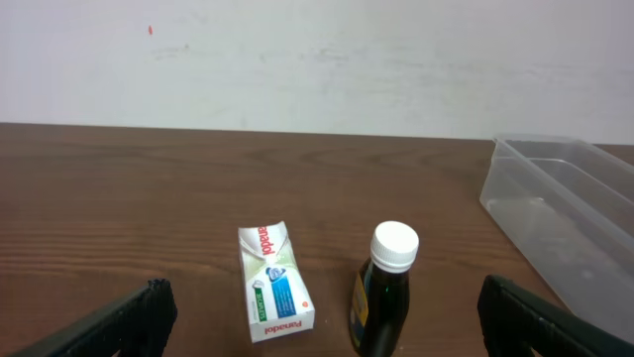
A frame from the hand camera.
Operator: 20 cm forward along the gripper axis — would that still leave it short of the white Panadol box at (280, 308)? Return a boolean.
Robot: false
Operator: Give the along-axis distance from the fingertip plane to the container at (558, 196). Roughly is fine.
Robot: 20 cm
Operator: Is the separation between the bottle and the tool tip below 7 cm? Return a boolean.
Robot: false
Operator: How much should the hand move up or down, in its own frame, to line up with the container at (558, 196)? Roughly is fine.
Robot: 8 cm down
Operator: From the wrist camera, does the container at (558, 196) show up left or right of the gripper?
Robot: right
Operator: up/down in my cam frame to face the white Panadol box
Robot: down
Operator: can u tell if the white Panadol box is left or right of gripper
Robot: left
